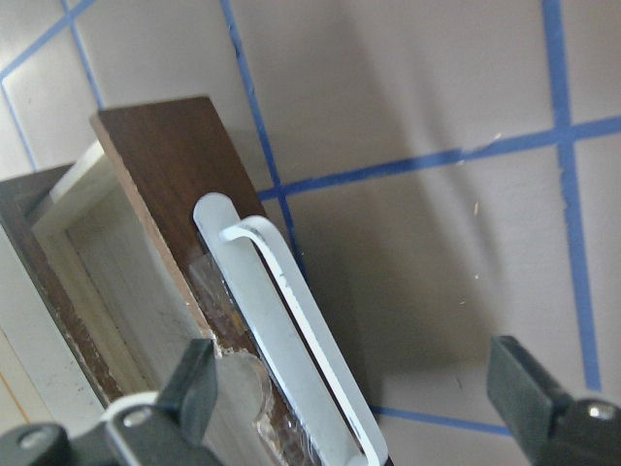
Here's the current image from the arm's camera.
Question: does the white handle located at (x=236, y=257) fall within 20 cm of gripper tips
(Y/N)
Answer: Y

